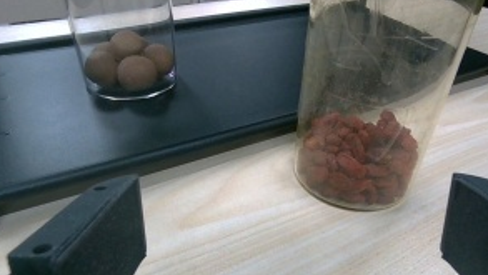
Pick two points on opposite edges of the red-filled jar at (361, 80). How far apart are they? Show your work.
Actual size ~ 6.0 cm
Edge pixels: (304, 74), (448, 90)
Size in pixels = sqrt((448 - 304)**2 + (90 - 74)**2) = 145 px
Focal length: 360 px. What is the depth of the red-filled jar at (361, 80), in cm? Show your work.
Depth = focal length * actual size / size in pixels = 360 * 6.0 / 145 = 14.9 cm
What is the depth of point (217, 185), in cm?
19.0
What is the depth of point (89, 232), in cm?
6.6
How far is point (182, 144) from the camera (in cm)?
19.4
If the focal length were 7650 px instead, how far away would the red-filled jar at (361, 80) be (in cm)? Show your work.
Depth = focal length * actual size / size in pixels = 7650 * 6.0 / 145 = 316.6 cm
